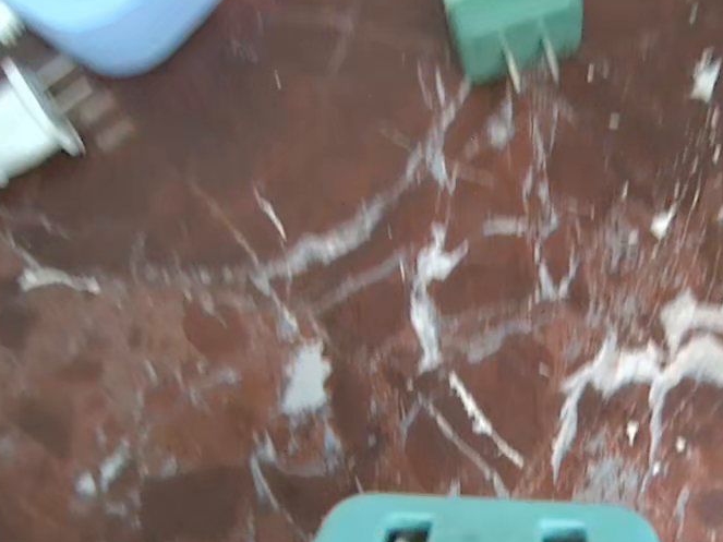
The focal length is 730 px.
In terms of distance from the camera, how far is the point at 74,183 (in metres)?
0.274

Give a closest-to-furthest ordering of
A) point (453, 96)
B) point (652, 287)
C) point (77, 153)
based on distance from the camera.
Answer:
1. point (652, 287)
2. point (453, 96)
3. point (77, 153)

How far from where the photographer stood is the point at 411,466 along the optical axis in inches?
8.49

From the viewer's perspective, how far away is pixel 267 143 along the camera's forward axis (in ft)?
0.854

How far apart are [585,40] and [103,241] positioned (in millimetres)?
174

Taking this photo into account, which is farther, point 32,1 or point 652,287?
point 32,1

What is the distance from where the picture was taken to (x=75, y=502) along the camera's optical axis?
0.787 feet

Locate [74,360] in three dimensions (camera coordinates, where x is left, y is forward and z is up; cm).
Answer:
(8.7, 25.4, -2.7)

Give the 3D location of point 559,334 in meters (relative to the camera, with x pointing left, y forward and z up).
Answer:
(-0.061, 0.215, -0.018)

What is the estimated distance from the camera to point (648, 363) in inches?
8.10

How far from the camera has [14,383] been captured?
25.7 cm

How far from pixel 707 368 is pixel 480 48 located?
0.116 metres

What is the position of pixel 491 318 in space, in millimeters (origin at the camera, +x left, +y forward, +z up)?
(-41, 222, -14)

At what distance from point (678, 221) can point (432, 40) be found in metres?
0.103

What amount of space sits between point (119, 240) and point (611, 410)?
0.168 m

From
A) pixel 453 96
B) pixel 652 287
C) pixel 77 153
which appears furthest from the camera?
pixel 77 153

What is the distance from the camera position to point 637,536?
0.264ft

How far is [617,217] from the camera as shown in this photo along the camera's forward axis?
221mm

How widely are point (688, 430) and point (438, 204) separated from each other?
0.101m

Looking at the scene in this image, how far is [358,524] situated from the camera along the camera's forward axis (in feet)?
0.288

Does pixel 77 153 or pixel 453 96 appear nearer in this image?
pixel 453 96

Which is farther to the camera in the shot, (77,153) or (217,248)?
(77,153)

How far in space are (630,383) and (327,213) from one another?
109 millimetres
